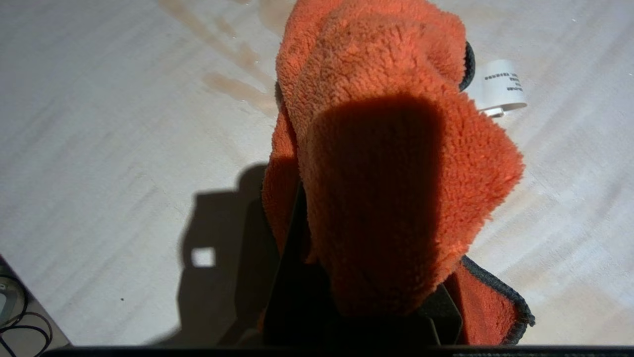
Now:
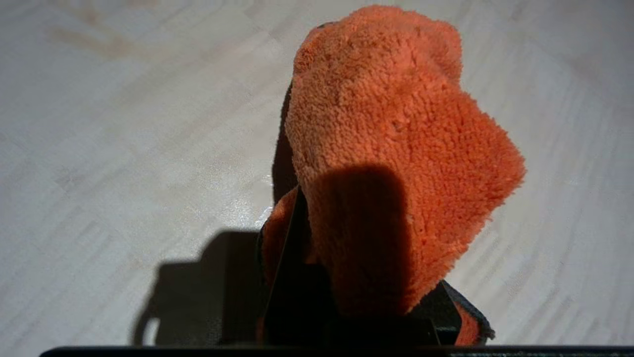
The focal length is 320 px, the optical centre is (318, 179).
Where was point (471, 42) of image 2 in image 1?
out of view
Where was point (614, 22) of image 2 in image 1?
out of view
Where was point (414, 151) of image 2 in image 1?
moved
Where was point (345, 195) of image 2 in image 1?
on the gripper
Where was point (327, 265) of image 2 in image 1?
on the gripper
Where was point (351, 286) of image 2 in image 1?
on the gripper
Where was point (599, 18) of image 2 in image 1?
out of view
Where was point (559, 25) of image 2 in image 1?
out of view
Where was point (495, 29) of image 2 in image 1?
out of view
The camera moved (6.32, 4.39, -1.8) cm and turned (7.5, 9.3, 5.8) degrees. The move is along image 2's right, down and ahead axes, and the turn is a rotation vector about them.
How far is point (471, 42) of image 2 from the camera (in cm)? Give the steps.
Same point in image 1: out of view, so can't triangulate
Estimated depth ≈ 16.0 cm
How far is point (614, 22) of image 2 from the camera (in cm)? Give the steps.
Same point in image 1: out of view, so can't triangulate
Estimated depth ≈ 17.5 cm
